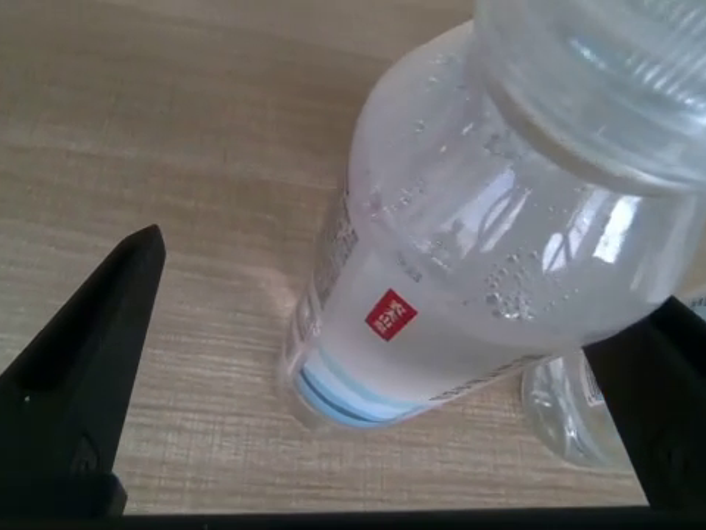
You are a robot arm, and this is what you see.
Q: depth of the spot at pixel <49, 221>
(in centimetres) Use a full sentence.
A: The z-distance from the camera to the spot at pixel <49, 221> is 21.8cm.
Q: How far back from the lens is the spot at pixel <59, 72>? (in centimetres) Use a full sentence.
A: The camera is separated from the spot at pixel <59, 72> by 24.6cm.
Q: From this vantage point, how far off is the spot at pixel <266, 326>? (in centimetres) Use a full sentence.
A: The range from the camera to the spot at pixel <266, 326> is 22.6cm.
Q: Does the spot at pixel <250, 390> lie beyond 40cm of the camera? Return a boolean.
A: False
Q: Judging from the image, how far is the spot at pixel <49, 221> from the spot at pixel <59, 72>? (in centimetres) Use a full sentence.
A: The distance separating the spot at pixel <49, 221> and the spot at pixel <59, 72> is roughly 8.9cm.
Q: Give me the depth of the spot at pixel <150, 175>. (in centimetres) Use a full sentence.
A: The estimated depth of the spot at pixel <150, 175> from the camera is 24.0cm.
